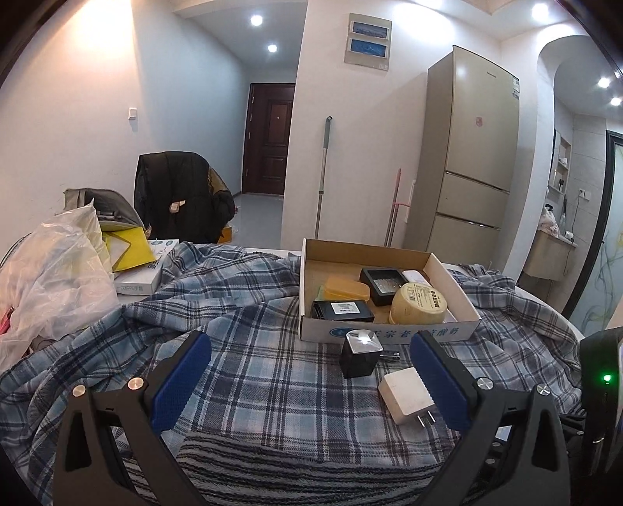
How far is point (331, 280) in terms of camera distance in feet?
1.057

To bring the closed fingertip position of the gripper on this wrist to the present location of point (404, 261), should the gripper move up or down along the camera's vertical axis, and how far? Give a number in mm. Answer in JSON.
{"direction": "up", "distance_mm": 37}

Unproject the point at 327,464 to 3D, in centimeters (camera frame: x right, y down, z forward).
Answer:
(1.1, 14.4, 12.5)

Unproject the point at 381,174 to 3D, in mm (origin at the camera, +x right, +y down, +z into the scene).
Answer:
(494, -626, 1562)

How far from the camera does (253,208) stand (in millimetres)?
3339

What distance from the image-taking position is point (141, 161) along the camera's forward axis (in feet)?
3.413

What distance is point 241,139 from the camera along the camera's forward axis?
12.097 ft

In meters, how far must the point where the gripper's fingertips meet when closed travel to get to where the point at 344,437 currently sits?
0.112

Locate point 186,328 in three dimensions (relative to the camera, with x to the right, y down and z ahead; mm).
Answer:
(-132, 70, 222)

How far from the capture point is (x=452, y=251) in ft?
4.185

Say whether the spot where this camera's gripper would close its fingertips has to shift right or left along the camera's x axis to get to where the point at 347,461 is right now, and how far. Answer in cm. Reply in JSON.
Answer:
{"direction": "right", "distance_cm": 2.8}

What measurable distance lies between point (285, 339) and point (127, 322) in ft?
0.587

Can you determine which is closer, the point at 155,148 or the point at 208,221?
the point at 208,221

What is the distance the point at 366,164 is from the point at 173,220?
4.292 ft

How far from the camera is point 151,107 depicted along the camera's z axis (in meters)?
1.368

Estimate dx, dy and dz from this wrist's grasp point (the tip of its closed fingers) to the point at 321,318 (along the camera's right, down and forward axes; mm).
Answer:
(11, 25, 119)

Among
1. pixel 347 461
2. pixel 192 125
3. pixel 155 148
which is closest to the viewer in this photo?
pixel 347 461

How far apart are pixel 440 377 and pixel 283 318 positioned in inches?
8.93

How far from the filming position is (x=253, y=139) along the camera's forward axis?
380.2 cm

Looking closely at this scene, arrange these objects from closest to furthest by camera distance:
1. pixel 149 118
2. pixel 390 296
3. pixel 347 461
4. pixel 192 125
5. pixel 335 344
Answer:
pixel 347 461, pixel 335 344, pixel 390 296, pixel 149 118, pixel 192 125

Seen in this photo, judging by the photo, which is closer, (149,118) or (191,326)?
(191,326)

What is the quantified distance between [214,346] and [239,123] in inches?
164.40

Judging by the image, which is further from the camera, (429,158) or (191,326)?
(429,158)

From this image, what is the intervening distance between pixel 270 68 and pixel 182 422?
4714 millimetres

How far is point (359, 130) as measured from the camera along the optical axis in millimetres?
1447

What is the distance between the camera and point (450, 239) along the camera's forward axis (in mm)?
1246

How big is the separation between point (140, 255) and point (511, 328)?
0.626 m
